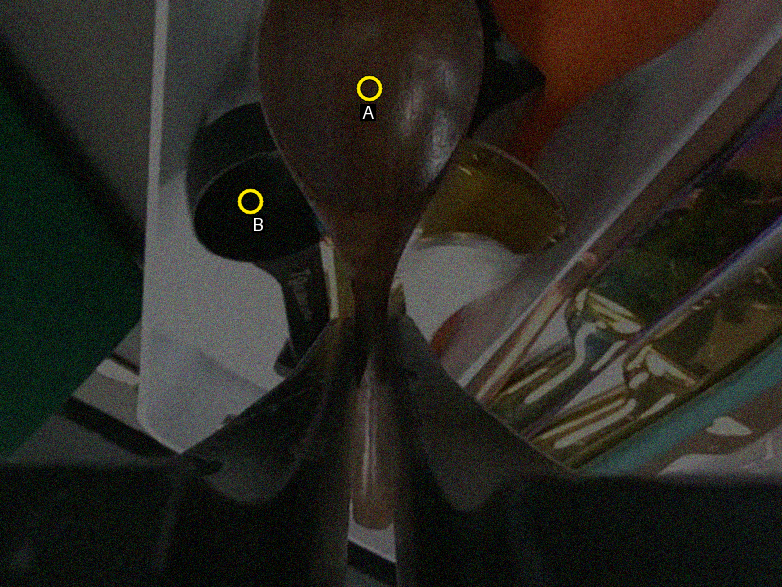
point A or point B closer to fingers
Point B.

